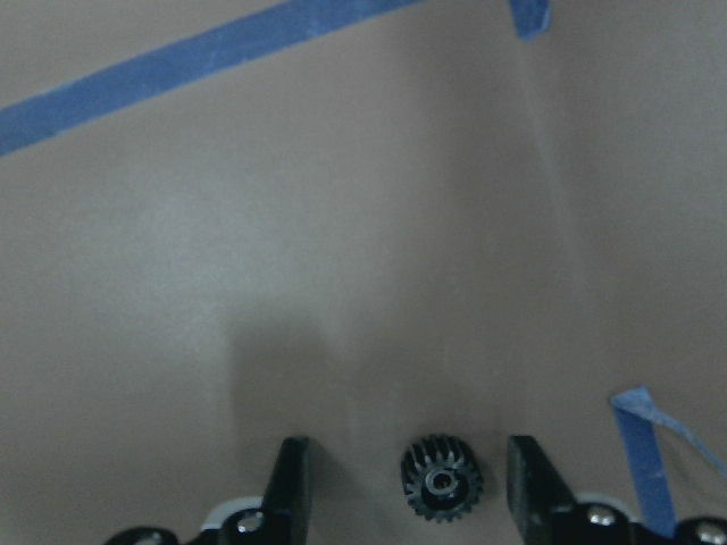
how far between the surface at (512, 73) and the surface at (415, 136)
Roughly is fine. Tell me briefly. Around 29 mm, point to point.
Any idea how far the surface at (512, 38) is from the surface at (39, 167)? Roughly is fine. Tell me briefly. Close to 124 mm.
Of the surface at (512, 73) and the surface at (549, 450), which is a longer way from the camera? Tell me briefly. The surface at (549, 450) sits farther back.
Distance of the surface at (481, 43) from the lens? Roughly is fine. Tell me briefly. I'd estimate 132 mm.
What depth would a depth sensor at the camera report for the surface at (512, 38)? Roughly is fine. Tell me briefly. I'd say 132 mm.
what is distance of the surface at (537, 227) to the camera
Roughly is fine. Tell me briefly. Close to 143 mm.
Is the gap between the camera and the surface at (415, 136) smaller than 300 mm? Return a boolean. True
